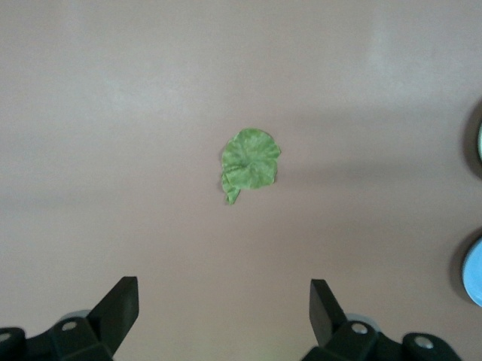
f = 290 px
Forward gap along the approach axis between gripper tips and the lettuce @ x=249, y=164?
38.5 cm
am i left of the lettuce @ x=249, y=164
yes
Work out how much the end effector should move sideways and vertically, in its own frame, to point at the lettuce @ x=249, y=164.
right by 2.1 cm and up by 6.5 cm
